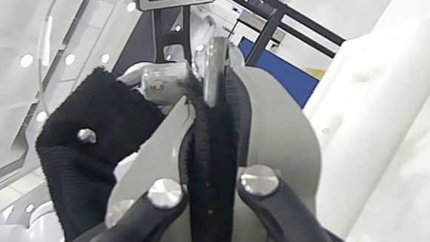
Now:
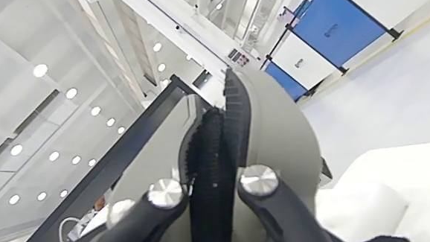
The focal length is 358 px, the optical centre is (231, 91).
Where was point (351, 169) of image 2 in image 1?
[392, 5]
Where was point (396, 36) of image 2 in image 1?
out of view
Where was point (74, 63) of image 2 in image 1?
out of view
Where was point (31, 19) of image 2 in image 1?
out of view
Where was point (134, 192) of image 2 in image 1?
on the gripper
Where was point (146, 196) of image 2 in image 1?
on the gripper
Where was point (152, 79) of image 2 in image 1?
out of view
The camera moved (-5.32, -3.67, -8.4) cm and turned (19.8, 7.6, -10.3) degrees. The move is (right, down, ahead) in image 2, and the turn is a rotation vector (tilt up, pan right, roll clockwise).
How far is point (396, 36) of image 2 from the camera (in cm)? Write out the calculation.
Match in image 1: out of view, so can't triangulate
Depth: about 341.5 cm
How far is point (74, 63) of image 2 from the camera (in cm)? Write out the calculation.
Match in image 1: out of view, so can't triangulate
Depth: about 554.6 cm
